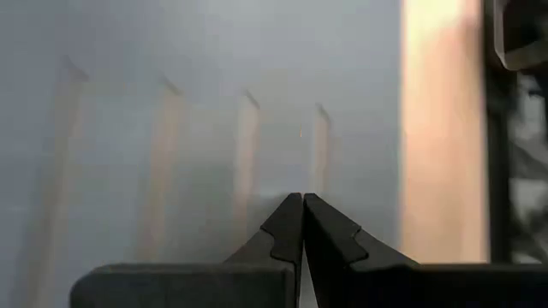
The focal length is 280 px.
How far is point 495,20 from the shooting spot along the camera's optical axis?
0.150 metres

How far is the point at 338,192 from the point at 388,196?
2.4 centimetres

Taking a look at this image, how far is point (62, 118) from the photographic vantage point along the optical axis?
0.091m

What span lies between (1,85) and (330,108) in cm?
11.6

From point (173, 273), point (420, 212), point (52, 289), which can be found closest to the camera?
point (173, 273)

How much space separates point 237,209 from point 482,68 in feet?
0.491

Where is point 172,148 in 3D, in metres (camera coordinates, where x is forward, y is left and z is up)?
(0.101, 0.038, 0.003)

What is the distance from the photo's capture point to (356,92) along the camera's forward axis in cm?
12.5

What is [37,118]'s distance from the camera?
89mm

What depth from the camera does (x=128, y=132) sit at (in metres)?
0.095

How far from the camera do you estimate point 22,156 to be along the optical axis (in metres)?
0.086

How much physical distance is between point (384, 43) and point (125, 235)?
0.138 meters

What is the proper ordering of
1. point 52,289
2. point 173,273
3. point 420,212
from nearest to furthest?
point 173,273
point 52,289
point 420,212

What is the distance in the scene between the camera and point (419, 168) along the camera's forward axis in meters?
0.128

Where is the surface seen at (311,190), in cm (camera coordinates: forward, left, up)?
(11.3, -1.4, -1.4)

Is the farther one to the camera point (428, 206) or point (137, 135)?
point (428, 206)

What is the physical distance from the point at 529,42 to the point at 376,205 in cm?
12.1

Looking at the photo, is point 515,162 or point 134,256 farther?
point 515,162

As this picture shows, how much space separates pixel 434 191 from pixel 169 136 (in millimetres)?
118

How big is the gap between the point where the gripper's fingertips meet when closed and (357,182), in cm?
2.7

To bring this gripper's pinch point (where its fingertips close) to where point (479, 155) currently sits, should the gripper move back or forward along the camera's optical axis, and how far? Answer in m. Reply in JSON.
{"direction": "forward", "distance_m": 0.029}

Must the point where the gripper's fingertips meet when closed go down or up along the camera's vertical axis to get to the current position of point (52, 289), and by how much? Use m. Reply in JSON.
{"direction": "down", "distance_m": 0.023}

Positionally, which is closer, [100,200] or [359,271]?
[359,271]

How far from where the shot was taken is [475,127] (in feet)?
0.463

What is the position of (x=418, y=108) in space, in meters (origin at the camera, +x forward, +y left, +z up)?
(0.133, -0.068, 0.023)

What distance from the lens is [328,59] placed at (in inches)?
4.84

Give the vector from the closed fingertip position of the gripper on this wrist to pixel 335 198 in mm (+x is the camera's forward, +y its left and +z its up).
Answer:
(6, -14, 2)
